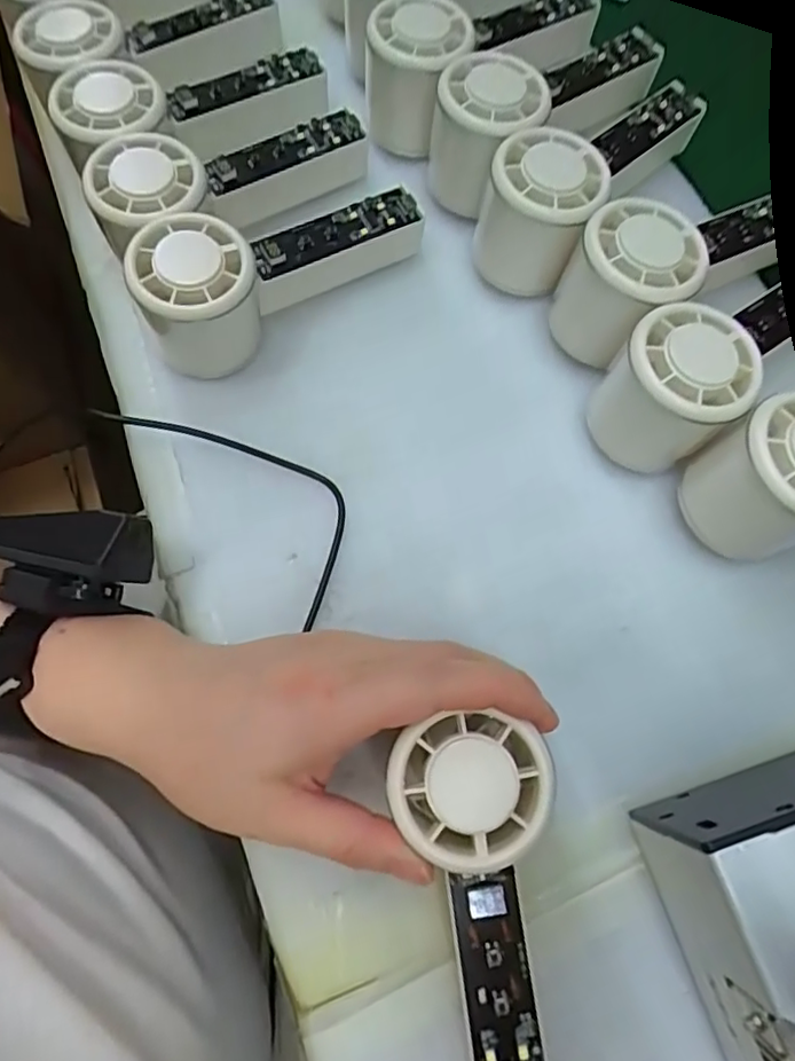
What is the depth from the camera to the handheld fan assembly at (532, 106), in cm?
36.2
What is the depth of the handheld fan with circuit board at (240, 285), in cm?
32.7
